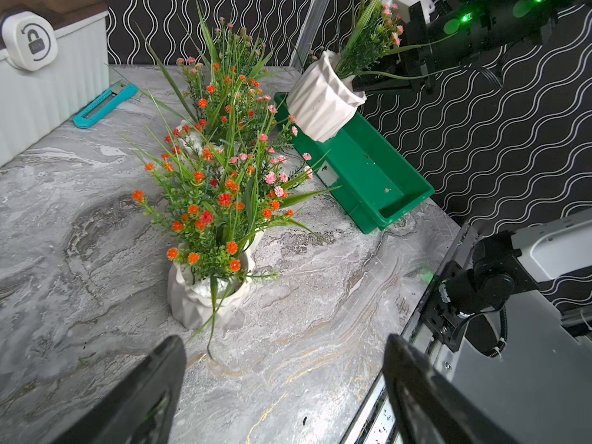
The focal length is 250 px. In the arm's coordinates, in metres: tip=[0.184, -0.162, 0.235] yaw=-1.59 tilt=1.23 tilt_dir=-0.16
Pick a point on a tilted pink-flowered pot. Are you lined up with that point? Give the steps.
Tilted pink-flowered pot: pixel (322, 102)
Going straight down, the gripper lands at: (203, 413)
Error right in the picture: about 0.061 m
Error up in the picture: about 0.285 m
Picture right, in the arm's axes = (cos(yaw), sin(yaw)) = (cos(-1.59), sin(-1.59)) = (-0.019, -1.000)
Picture up, in the arm's axes = (-sin(yaw), cos(yaw)) = (1.000, -0.019)
Move = error right * picture right + error up * picture up = 0.061 * (-0.019, -1.000) + 0.285 * (1.000, -0.019) = (0.284, -0.066) m
Target = tip + move = (0.184, -0.162) + (0.284, -0.066) = (0.468, -0.228) m
Length of the move = sqrt(0.284^2 + (-0.066)^2) = 0.292 m
Lined up (within 0.02 m)? 0.292 >= 0.02, so no
